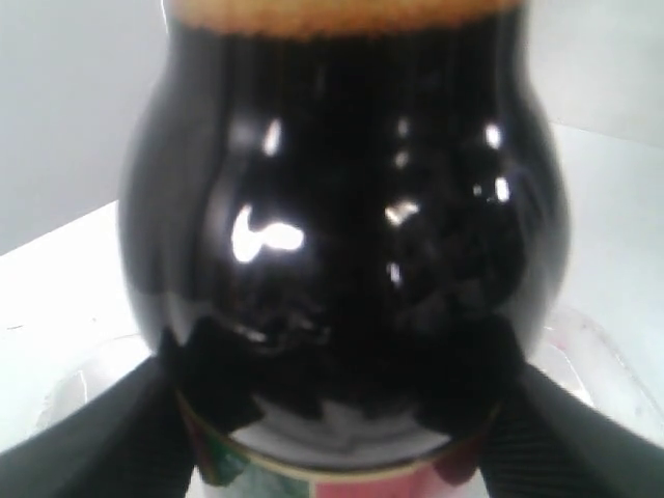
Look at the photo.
How far does the spot at (x=77, y=91) lie from the point of view of this shot? (Unit: meters)
0.431 meters
How far does the spot at (x=580, y=153) lie from the point of view of this shot? (Unit: meters)
0.495 meters
How far does the spot at (x=599, y=239) lie from the point of view of this shot? (Unit: meters)
0.369 meters
How far does the spot at (x=19, y=203) lie from the point of view of this shot? (Unit: meters)
0.402 meters
